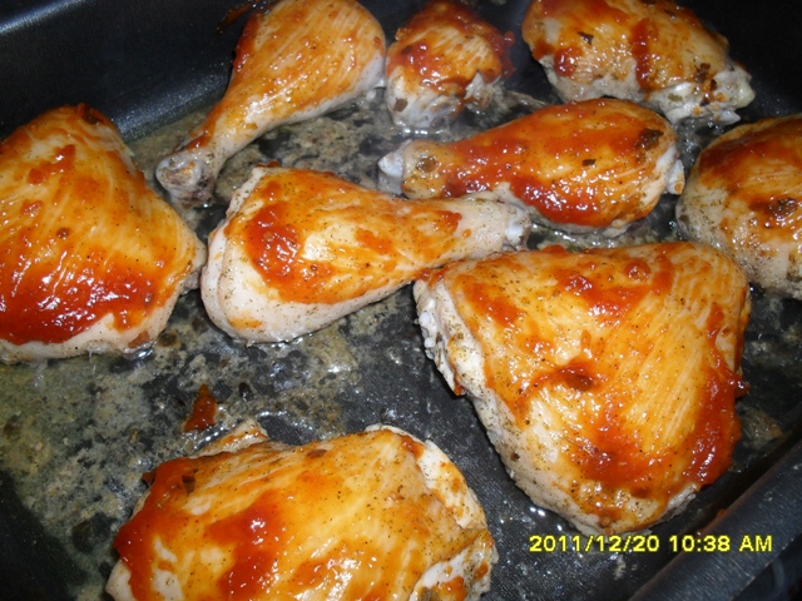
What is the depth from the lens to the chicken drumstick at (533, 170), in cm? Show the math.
Edge pixels: (378, 165), (681, 165)
Physical size across the line of sight ≈ 13.8 cm
Apparent size = 681 - 378 = 303 px
Focal length ≈ 810 px
Depth = focal length · physical size / apparent size = 810 · 13.8 / 303 = 36.9 cm
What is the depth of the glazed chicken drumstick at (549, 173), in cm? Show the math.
Edge pixels: (378, 166), (682, 166)
Physical size across the line of sight ≈ 13.8 cm
Apparent size = 682 - 378 = 304 px
Depth = focal length · physical size / apparent size = 810 · 13.8 / 304 = 36.8 cm
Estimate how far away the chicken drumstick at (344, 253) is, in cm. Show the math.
Edge pixels: (227, 210), (520, 243)
Physical size across the line of sight ≈ 12.0 cm
Apparent size = √((520 - 227)² + (243 - 210)²) = 295 px
Depth = focal length · physical size / apparent size = 810 · 12.0 / 295 = 32.9 cm
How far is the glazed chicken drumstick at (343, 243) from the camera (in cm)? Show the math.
Edge pixels: (230, 202), (521, 241)
Physical size across the line of sight ≈ 12.0 cm
Apparent size = √((521 - 230)² + (241 - 202)²) = 294 px
Depth = focal length · physical size / apparent size = 810 · 12.0 / 294 = 33.1 cm
